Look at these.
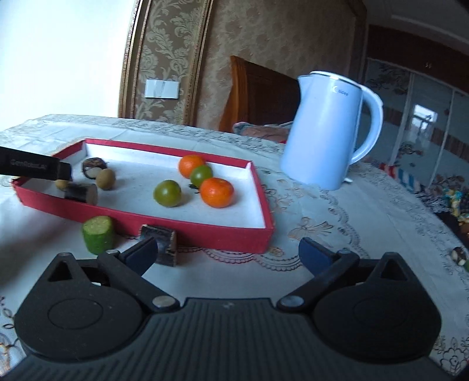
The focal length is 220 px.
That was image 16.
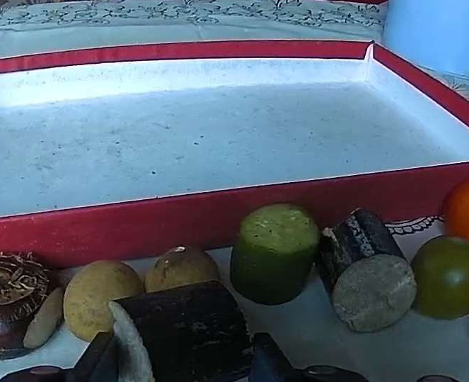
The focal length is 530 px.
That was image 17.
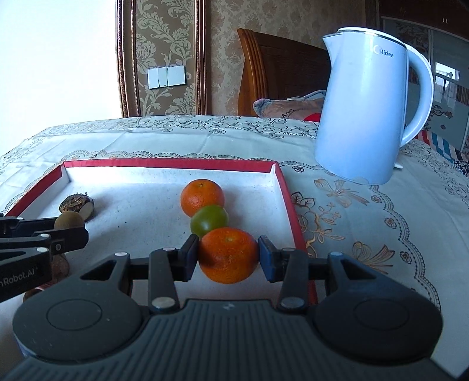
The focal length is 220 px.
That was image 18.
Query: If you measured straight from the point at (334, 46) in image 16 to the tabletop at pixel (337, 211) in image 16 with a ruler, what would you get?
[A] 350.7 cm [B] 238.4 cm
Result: B
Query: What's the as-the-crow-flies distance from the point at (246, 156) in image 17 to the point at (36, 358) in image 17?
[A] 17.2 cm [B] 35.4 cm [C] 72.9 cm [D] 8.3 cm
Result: A
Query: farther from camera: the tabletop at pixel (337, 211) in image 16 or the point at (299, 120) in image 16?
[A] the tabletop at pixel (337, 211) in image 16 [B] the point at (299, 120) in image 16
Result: B
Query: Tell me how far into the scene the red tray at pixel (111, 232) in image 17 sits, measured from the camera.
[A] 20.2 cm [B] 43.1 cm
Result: A
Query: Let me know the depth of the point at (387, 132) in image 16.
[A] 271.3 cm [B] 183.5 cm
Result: A
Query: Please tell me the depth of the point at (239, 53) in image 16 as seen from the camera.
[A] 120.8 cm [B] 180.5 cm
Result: A
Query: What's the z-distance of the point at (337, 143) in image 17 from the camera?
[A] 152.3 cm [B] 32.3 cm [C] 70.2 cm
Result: B
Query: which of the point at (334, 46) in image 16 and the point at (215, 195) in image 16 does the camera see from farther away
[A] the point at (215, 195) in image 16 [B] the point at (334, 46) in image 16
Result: B
